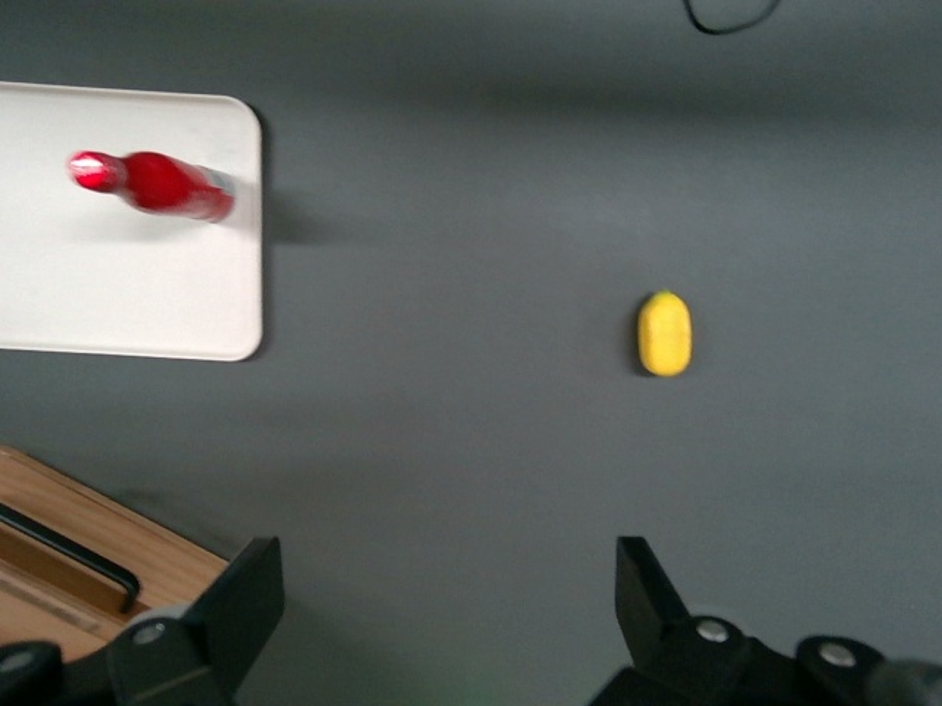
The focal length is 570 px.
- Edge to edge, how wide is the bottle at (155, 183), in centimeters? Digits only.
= 4.7
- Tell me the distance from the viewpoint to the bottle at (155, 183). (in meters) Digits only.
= 0.453
